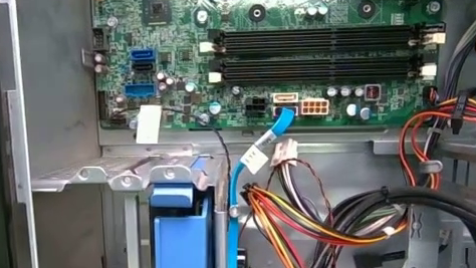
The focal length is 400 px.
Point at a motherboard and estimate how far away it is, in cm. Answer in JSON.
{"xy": [226, 30], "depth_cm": 28.4}
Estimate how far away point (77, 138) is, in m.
0.27
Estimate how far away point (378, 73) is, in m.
0.28
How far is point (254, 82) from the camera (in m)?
0.28
